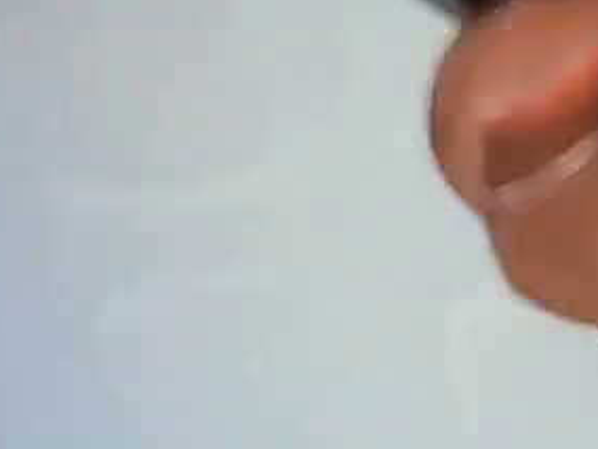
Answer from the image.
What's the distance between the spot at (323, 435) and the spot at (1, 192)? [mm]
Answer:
Estimated: 118 mm.
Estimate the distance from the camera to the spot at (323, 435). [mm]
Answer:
Its depth is about 288 mm.
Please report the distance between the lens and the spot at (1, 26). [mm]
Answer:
298 mm or so.
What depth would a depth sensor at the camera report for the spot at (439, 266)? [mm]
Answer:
Around 313 mm.
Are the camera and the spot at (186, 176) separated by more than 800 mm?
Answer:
Nope.
